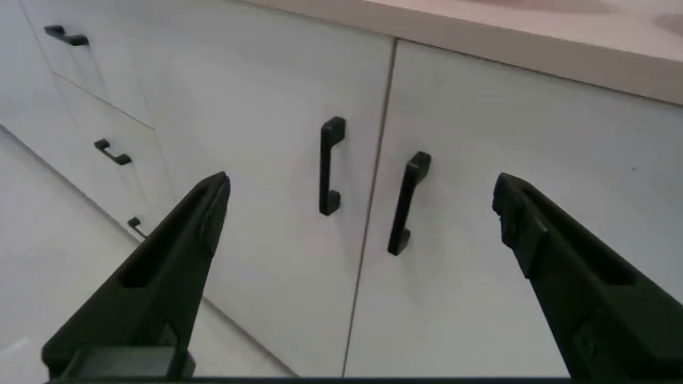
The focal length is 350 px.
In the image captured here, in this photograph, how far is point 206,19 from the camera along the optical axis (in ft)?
1.127

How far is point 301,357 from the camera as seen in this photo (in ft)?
2.019

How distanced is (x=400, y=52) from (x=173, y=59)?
307mm

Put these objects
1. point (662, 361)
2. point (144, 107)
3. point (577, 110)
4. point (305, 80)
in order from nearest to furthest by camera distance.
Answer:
point (662, 361)
point (577, 110)
point (305, 80)
point (144, 107)

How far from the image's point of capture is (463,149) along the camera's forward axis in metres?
0.246

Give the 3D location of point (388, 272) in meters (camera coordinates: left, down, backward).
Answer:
(-0.051, 0.082, -0.359)

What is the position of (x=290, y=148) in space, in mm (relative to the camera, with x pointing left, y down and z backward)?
(50, -46, -361)

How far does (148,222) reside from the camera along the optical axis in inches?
31.20

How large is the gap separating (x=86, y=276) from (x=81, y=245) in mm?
130

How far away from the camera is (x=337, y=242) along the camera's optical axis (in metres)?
0.389

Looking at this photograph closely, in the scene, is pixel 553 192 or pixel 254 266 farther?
pixel 254 266

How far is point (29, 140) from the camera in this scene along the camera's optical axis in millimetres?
1149

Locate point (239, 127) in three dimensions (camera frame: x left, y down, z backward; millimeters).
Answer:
(115, -76, -400)

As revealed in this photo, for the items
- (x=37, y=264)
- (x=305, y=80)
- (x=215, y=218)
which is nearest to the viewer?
(x=215, y=218)

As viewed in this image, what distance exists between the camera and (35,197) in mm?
1191

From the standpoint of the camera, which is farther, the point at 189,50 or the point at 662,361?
the point at 189,50

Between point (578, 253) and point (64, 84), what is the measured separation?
0.921m

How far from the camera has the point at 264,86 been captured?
0.341 meters

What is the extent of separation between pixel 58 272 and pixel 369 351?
0.981 metres

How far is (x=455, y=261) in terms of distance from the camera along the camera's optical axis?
0.980 feet

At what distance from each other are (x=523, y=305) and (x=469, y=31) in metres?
0.213

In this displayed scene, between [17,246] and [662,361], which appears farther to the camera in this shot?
[17,246]

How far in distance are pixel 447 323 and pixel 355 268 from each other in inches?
4.35
